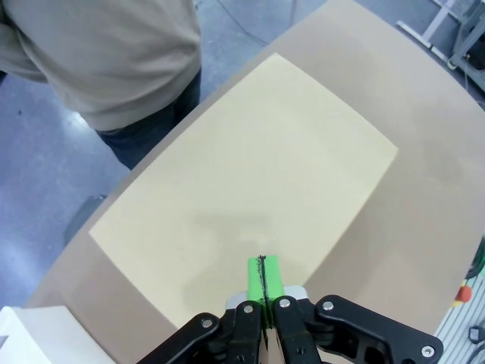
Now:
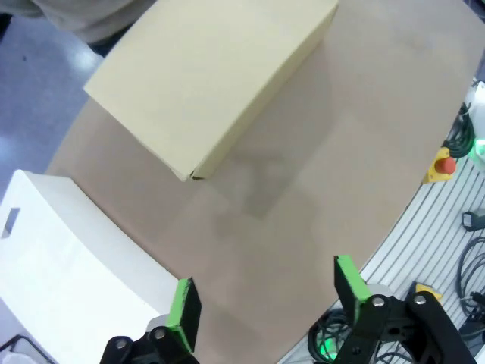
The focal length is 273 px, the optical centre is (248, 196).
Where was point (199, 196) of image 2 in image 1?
hidden
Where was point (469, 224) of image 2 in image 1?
[475, 338]
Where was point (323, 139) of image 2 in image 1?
[354, 292]
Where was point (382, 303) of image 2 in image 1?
on the gripper
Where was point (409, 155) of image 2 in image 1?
[434, 296]
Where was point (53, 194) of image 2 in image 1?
[50, 340]
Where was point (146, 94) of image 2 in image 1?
[171, 259]
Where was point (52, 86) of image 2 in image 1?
[45, 151]
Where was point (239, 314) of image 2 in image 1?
out of view
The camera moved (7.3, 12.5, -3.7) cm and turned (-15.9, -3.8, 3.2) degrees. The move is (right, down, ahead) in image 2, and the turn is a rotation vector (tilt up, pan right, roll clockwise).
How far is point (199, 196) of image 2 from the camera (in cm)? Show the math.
In image 1: hidden, so can't triangulate
Depth by eye ≈ 45.5 cm
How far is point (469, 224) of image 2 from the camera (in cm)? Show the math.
In image 1: (475, 338)
Lens distortion: too large to triangulate
Depth by eye ≈ 54.0 cm
